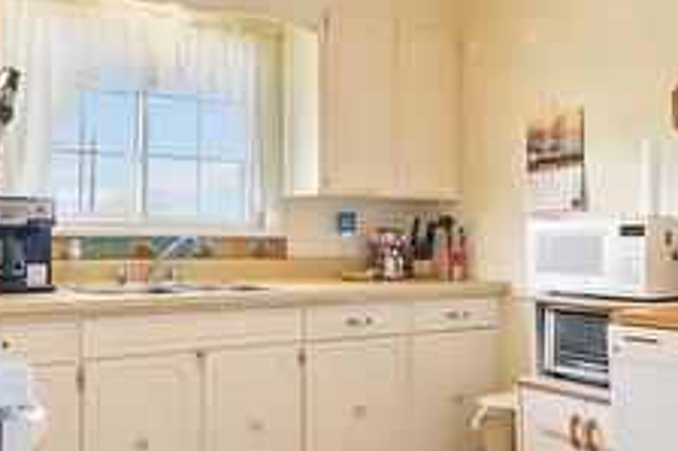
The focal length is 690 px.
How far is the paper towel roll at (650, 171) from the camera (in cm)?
252.0
